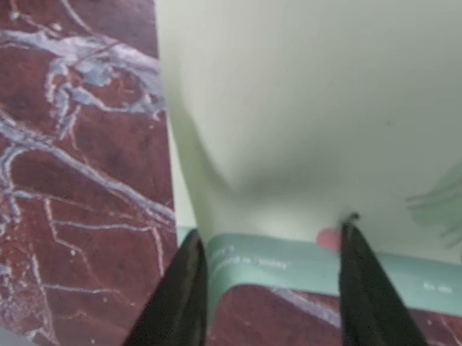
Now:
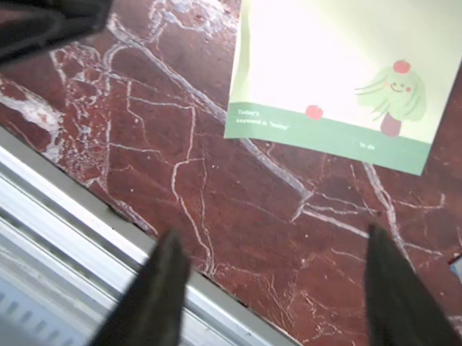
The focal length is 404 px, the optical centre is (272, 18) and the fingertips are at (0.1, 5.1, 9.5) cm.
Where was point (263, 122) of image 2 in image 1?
[245, 259]
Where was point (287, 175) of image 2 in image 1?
[324, 311]
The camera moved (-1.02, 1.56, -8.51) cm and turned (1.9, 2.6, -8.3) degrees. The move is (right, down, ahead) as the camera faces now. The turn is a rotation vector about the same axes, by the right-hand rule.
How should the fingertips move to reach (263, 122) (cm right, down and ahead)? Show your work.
Match in image 1: (245, 259)
Lens distortion: small
With the camera's turn undone = (245, 259) rotated by (-1.9, -2.6, 8.3) degrees = (189, 271)
Shift in y = 271 − 122 = 149 px
Pixels from centre = 271 − 18 = 253 px
Depth = (focal length × move down − pixels from centre × move ahead) / shift = (404 × 1.56 − 253 × (-8.51)) / 149 = (630.24 − (-2153.03)) / 149 = 2783.27 / 149 = 18.7 cm
Right of the camera ≈ -0.4 cm
Down from the camera ≈ 4.5 cm
Offset = (right, down, depth) − fingertips = (-0.4, 4.5, 18.7) − (0.1, 5.1, 9.5) = (-0.5, -0.6, 9.2) cm
Would closing now pinch that exact spot? no
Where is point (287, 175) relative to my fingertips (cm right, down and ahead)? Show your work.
Match in image 1: (324, 311)
Lens distortion: small
With the camera's turn undone = (324, 311) rotated by (-1.9, -2.6, 8.3) degrees = (262, 334)
Shift in y = 334 − 175 = 159 px
Pixels from centre = 334 − 18 = 316 px
Depth = (focal length × move down − pixels from centre × move ahead) / shift = (404 × 1.56 − 316 × (-8.51)) / 159 = (630.24 − (-2689.16)) / 159 = 3319.4 / 159 = 20.9 cm
Right of the camera ≈ 0.8 cm
Down from the camera ≈ 7.6 cm
Offset = (right, down, depth) − fingertips = (0.8, 7.6, 20.9) − (0.1, 5.1, 9.5) = (0.7, 2.5, 11.4) cm
Would closing now pinch that exact spot? no
